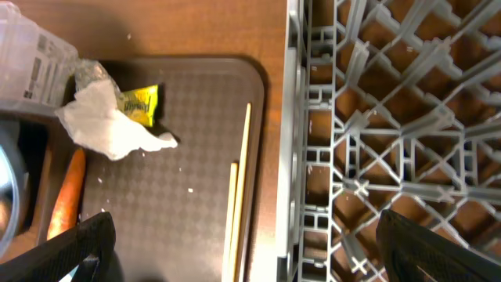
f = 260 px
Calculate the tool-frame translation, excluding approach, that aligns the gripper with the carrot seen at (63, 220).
It's 24.5 centimetres to the left and 16.4 centimetres down in the gripper's frame.
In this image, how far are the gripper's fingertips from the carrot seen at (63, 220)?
I'd put it at 34.8 centimetres.
